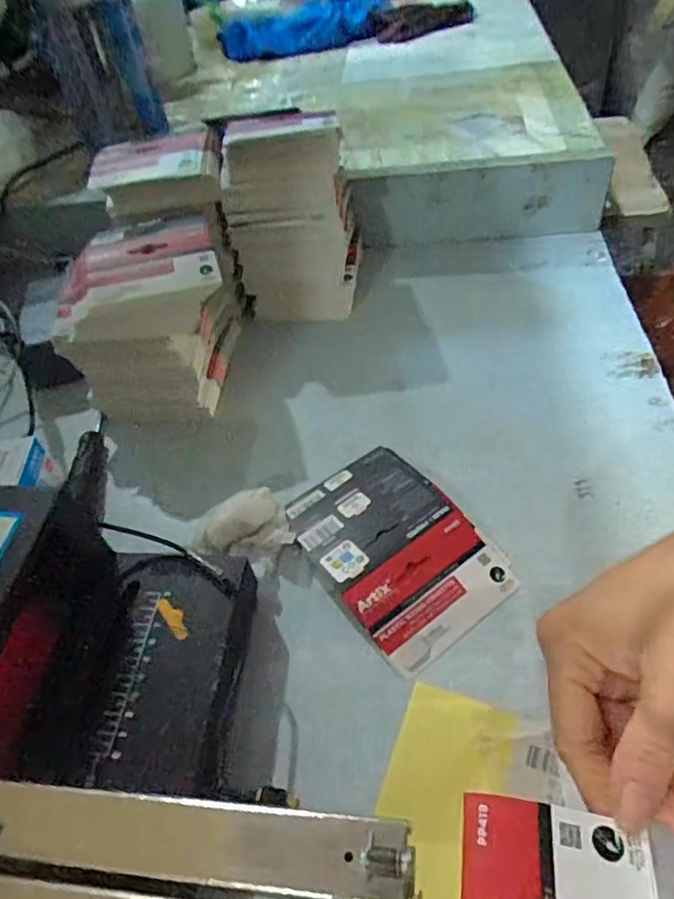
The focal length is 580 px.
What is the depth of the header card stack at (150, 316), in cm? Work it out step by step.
Edges: (150, 222), (148, 422)
Real size ≈ 17.5 cm
Size in pixels = √((150 - 148)² + (422 - 222)²) = 200 px
Distance from the camera = focal length × real size / size in pixels = 580 × 17.5 / 200 = 50.8 cm
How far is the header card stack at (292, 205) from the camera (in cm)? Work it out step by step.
Edges: (270, 115), (309, 322)
Real size ≈ 20.7 cm
Size in pixels = √((309 - 270)² + (322 - 115)²) = 211 px
Distance from the camera = focal length × real size / size in pixels = 580 × 20.7 / 211 = 56.9 cm
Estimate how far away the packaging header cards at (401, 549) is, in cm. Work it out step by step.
Edges: (328, 476), (464, 636)
Real size ≈ 14.6 cm
Size in pixels = √((464 - 328)² + (636 - 476)²) = 210 px
Distance from the camera = focal length × real size / size in pixels = 580 × 14.6 / 210 = 40.3 cm
